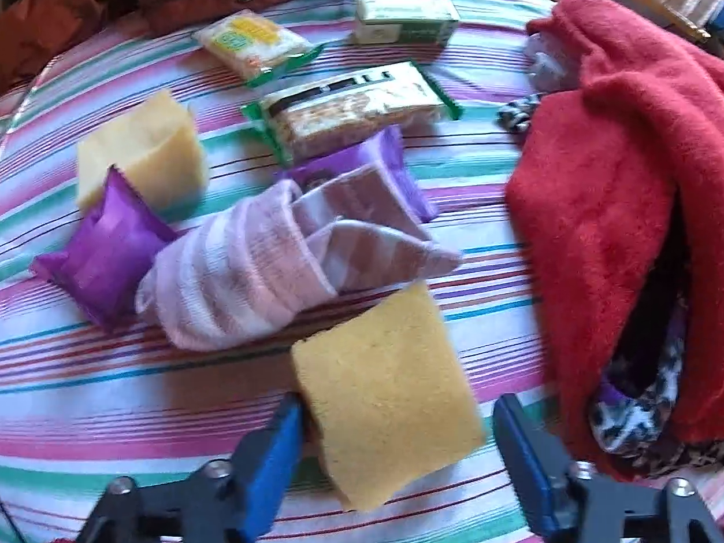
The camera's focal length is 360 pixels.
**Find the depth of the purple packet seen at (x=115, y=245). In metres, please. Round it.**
~0.11 metres

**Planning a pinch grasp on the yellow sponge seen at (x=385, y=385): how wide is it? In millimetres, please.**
~50 millimetres

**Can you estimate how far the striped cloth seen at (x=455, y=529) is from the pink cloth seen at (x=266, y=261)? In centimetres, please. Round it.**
~13 centimetres

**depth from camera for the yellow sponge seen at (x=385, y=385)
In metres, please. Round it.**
~0.11 metres

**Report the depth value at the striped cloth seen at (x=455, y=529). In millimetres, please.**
~131 millimetres

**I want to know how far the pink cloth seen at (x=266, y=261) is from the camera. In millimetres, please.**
~107 millimetres

